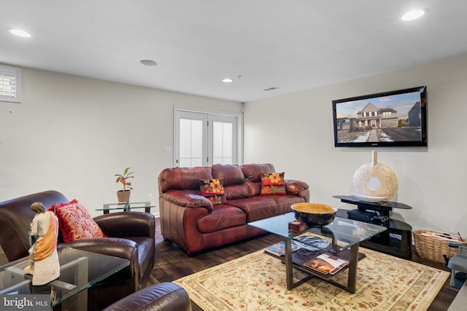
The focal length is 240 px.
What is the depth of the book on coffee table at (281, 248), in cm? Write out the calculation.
Edge pixels: (264, 249), (299, 247)
Real span ≈ 38.1 cm
Apparent span = √((299 - 264)² + (249 - 247)²) = 35 px
Depth = focal length × real span / apparent span = 240 × 38.1 / 35 = 261.3 cm
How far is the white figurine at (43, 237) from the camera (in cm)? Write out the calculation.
Edge pixels: (40, 202), (40, 285)
Real span ≈ 37.5 cm
Apparent span = 285 - 202 = 83 px
Depth = focal length × real span / apparent span = 240 × 37.5 / 83 = 108.4 cm
